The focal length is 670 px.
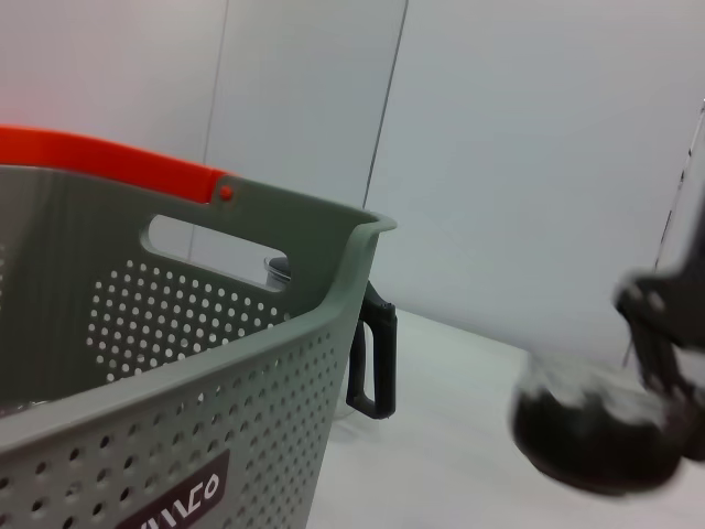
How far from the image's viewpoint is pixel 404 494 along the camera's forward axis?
0.465m

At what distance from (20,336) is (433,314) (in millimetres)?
595

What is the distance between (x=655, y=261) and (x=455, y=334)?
0.843 ft

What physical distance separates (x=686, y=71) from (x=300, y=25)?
17.53 inches

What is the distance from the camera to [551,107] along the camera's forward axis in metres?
0.837

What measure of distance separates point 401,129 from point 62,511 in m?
0.796

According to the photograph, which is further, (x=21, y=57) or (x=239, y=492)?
(x=21, y=57)

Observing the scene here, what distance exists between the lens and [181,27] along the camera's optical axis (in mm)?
542

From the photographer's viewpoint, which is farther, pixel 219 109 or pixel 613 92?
pixel 613 92

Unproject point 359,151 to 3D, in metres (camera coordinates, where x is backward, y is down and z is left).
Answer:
(-0.891, -0.156, -0.019)

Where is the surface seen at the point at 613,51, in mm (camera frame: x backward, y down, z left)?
(-801, -258, -316)

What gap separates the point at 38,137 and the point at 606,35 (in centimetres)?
65.6

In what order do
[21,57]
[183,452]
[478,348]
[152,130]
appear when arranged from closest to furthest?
[183,452] → [21,57] → [152,130] → [478,348]

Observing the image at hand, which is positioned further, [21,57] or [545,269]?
[545,269]

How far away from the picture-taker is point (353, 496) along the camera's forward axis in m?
0.449

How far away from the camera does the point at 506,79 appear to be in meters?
0.852

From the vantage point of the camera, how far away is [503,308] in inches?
35.28

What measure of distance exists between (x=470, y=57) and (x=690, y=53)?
0.824 feet

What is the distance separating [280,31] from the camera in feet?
2.181

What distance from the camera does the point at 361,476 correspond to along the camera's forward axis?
0.476 metres

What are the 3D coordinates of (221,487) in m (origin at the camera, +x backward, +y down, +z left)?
(-0.247, 0.080, 0.045)

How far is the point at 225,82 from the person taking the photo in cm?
60.8

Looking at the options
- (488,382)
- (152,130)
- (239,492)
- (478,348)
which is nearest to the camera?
(239,492)
